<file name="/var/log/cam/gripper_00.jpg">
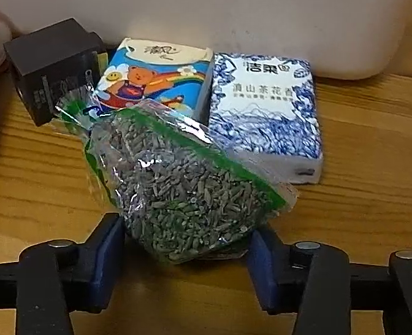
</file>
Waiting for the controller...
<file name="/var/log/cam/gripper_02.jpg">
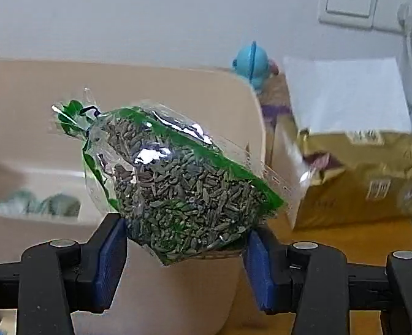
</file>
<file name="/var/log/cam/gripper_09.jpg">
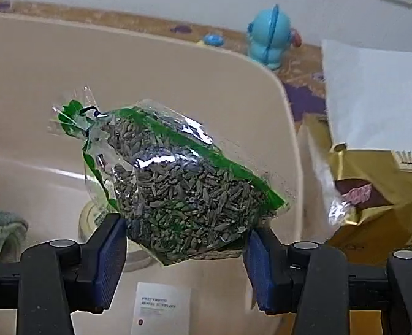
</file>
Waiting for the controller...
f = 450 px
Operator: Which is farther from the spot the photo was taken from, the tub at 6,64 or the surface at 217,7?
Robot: the surface at 217,7
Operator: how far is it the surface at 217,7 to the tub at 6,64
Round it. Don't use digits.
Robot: thirty-five centimetres
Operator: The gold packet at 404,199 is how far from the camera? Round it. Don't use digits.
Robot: twenty-seven centimetres
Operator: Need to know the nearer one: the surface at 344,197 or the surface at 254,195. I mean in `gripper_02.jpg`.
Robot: the surface at 254,195
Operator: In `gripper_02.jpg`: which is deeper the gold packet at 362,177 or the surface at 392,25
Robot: the surface at 392,25
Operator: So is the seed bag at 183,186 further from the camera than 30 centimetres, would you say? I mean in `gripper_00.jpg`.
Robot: no
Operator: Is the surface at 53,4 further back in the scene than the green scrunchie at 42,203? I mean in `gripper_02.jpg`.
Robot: yes
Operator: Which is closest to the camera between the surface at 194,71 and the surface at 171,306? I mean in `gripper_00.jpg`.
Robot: the surface at 171,306
